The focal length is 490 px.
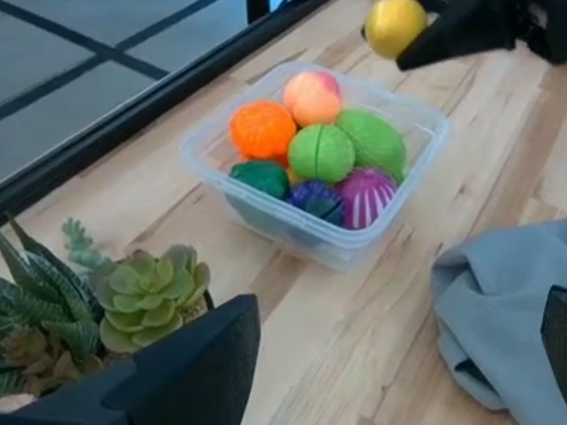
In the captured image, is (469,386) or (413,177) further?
(413,177)

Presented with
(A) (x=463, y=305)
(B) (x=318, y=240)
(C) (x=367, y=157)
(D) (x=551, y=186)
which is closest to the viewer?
(A) (x=463, y=305)

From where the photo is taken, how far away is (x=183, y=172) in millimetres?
461

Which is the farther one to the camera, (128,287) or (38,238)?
(38,238)

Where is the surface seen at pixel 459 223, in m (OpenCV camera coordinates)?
(0.153, 0.010, 0.410)

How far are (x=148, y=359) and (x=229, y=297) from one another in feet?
0.969

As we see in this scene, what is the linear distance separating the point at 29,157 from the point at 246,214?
5.382 feet

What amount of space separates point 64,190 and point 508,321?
0.373 metres

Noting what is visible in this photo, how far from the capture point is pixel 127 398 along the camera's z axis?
0.209 ft

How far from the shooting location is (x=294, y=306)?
14.20 inches

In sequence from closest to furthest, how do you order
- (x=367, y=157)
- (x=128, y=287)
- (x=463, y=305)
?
(x=128, y=287) → (x=463, y=305) → (x=367, y=157)

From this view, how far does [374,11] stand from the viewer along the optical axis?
33.1 centimetres

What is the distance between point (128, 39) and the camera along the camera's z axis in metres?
2.332

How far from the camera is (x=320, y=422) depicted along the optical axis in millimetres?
301

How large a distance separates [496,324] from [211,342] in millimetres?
262

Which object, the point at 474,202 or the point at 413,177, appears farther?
the point at 474,202

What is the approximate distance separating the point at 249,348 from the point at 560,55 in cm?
28.9

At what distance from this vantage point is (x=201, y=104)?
532mm

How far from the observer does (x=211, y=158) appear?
404 millimetres

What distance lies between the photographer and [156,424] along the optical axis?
0.065 metres

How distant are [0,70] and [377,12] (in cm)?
223.9

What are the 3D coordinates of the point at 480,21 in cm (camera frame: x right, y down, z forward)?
(12.8, -12.4, 30.5)

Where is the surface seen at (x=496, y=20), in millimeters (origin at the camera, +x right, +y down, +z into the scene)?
(138, -125, 303)
